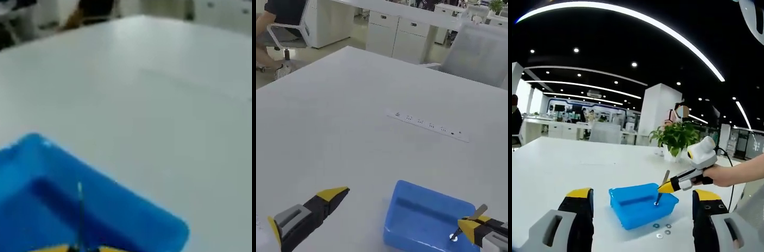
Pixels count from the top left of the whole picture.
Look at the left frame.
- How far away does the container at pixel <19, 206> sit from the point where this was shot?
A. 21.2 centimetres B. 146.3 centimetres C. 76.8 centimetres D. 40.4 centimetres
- A. 21.2 centimetres
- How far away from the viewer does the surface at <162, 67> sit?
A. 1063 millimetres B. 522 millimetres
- B. 522 millimetres
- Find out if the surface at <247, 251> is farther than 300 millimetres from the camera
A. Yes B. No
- B. No
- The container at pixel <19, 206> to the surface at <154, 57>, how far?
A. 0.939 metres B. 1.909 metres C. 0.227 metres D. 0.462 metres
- D. 0.462 metres
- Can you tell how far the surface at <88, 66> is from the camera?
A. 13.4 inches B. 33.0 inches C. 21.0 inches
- C. 21.0 inches
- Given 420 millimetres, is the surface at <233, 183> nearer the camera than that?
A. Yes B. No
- A. Yes
